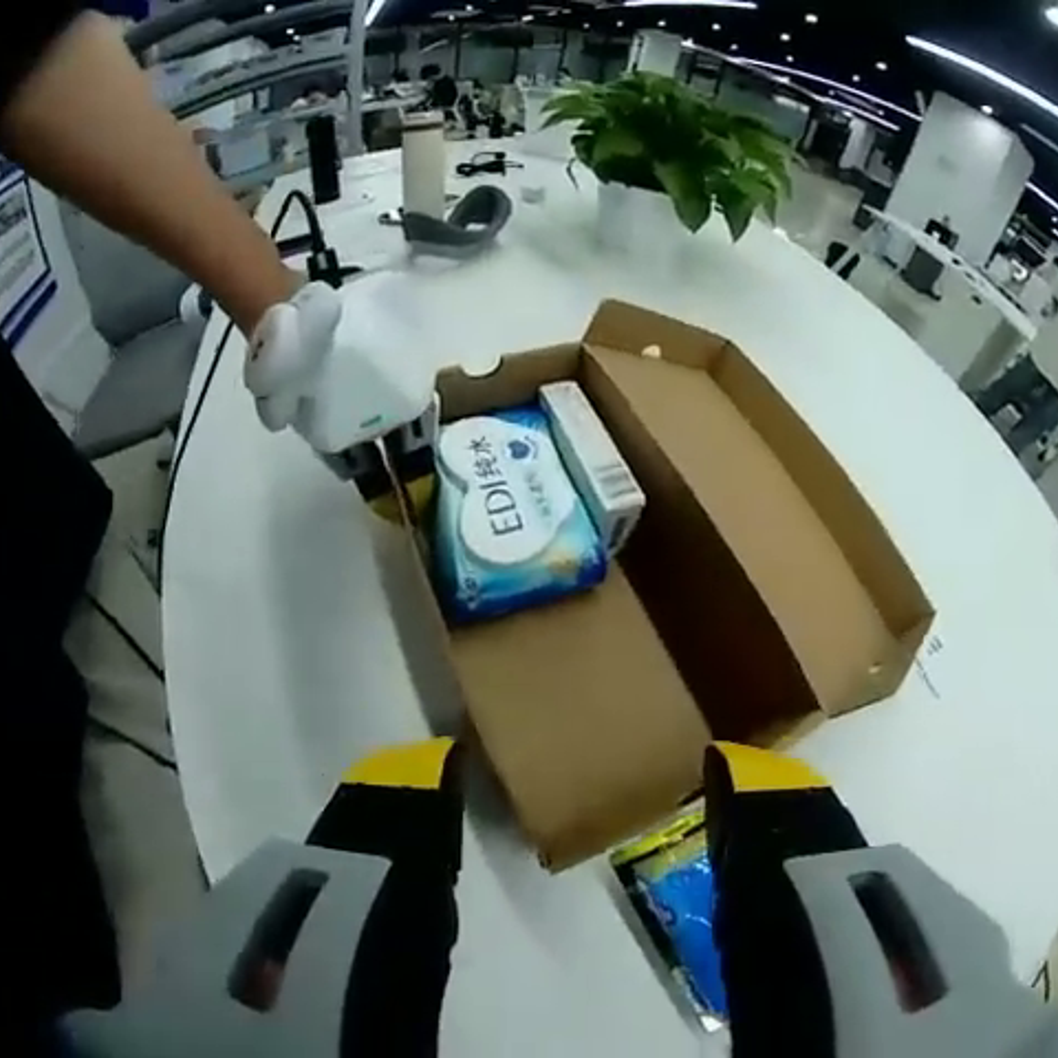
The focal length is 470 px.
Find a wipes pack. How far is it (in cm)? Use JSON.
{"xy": [519, 545], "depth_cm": 26.1}
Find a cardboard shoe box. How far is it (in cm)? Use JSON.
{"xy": [759, 611], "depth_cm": 23.0}
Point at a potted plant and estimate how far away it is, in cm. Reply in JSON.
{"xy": [660, 144], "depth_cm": 42.7}
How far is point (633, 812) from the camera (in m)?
0.232
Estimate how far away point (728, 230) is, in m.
0.811
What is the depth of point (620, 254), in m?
0.619
